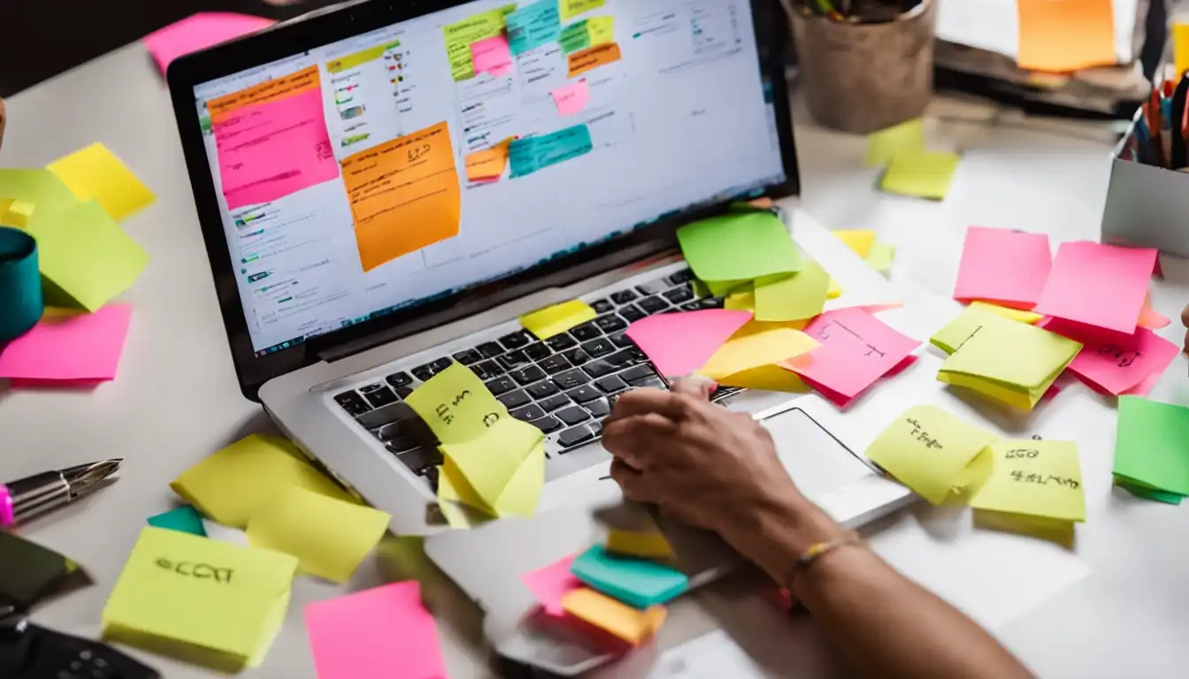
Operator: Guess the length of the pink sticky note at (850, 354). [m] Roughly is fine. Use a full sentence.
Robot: In the real world, the longest dimension of the pink sticky note at (850, 354) is about 0.07 metres.
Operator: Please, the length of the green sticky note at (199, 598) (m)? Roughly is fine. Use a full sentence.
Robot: Based on the photo, the length of the green sticky note at (199, 598) is estimated at 0.08 metres.
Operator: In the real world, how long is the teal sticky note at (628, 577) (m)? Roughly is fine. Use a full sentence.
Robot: Along its longest axis, the teal sticky note at (628, 577) measures 0.05 metres.
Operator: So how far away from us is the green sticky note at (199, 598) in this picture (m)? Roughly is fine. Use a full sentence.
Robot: The distance from the camera to the green sticky note at (199, 598) is 0.88 metres.
